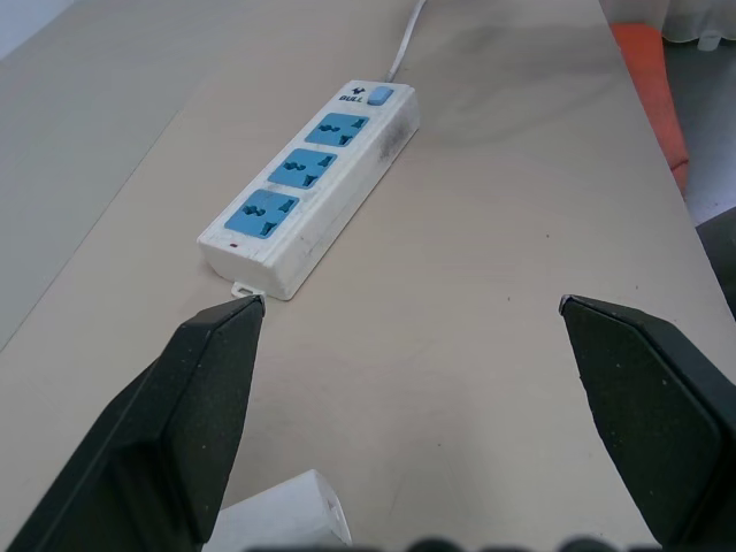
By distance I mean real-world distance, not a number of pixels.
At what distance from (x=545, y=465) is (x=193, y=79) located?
1.527 feet

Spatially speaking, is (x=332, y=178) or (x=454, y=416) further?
(x=332, y=178)

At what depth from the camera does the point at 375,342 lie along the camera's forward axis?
0.221m

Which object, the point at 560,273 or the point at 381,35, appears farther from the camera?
the point at 381,35

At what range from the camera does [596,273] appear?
224 millimetres

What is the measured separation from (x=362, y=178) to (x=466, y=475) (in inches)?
6.94

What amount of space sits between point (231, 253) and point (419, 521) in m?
0.152

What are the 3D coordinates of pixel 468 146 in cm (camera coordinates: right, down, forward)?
(6.7, -8.8, 30.7)

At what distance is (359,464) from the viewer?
0.608 ft

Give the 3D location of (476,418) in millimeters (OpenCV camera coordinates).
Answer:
(45, 59, 189)

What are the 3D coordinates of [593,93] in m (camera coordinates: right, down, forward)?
(0.160, -0.131, 0.320)

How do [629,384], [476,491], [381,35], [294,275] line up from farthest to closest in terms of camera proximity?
[381,35], [294,275], [476,491], [629,384]

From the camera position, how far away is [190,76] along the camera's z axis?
0.466m

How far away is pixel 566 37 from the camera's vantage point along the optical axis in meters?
0.376

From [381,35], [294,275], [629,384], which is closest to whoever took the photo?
[629,384]

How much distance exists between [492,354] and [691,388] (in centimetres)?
14.4

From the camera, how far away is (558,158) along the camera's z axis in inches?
11.12

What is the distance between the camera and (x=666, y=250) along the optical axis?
8.96 inches

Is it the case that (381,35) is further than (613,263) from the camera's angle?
Yes

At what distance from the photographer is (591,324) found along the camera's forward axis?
0.299 ft

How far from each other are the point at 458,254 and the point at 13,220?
35.3 cm

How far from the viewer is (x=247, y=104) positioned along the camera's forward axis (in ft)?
1.311

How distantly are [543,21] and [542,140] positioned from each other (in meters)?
0.175
